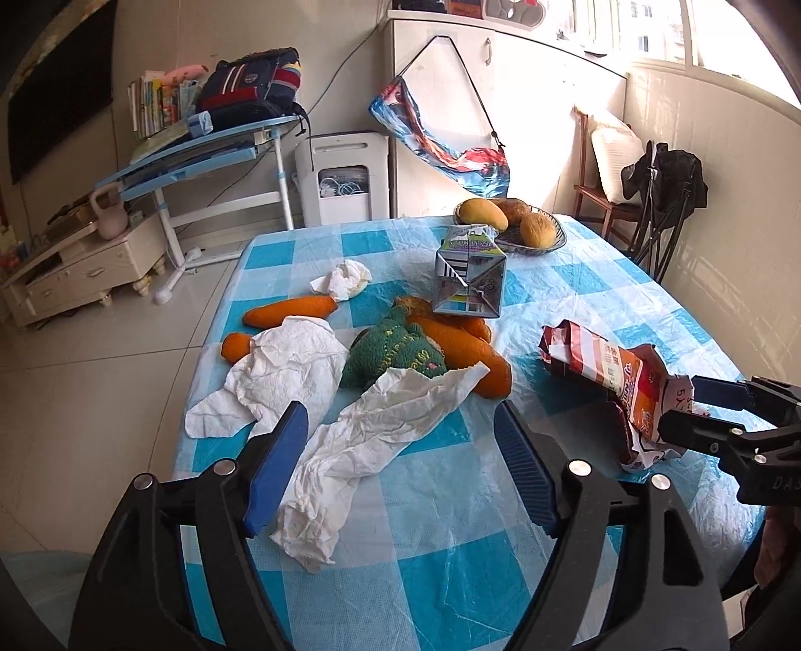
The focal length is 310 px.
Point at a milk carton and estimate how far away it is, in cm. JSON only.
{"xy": [468, 273], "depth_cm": 18.6}
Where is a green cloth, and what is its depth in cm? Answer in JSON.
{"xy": [396, 351], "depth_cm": 18.3}
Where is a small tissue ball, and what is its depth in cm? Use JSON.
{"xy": [346, 281], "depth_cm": 26.2}
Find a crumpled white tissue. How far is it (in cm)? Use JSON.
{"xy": [371, 431], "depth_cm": 15.5}
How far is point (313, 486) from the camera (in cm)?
13.1
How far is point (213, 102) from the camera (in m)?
0.630
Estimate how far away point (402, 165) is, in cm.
109.8
